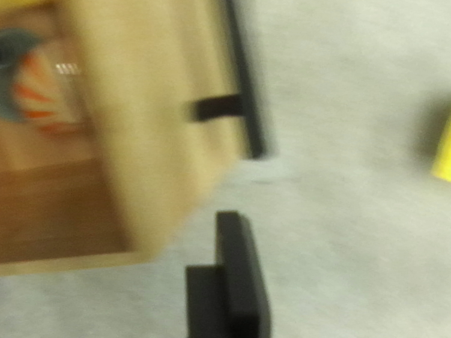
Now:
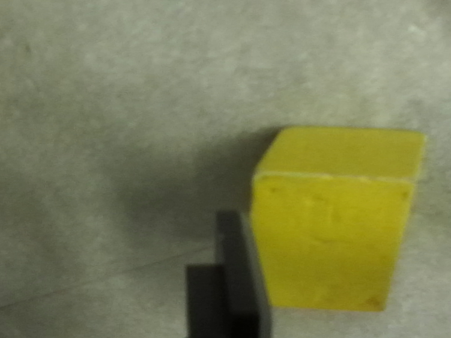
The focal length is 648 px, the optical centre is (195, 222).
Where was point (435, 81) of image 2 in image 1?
out of view
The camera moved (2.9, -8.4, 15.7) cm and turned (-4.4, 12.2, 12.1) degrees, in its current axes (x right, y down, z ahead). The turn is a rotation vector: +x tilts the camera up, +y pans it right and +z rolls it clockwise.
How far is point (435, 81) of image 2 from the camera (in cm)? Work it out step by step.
Match in image 1: out of view, so can't triangulate
Depth ≈ 16.1 cm
